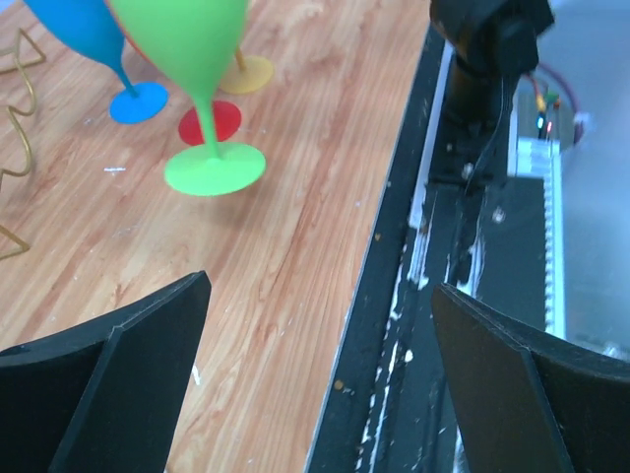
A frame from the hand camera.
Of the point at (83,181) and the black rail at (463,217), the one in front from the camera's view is the black rail at (463,217).
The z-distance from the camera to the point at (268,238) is 0.36 m.
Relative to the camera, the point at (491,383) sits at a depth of 0.10 m.
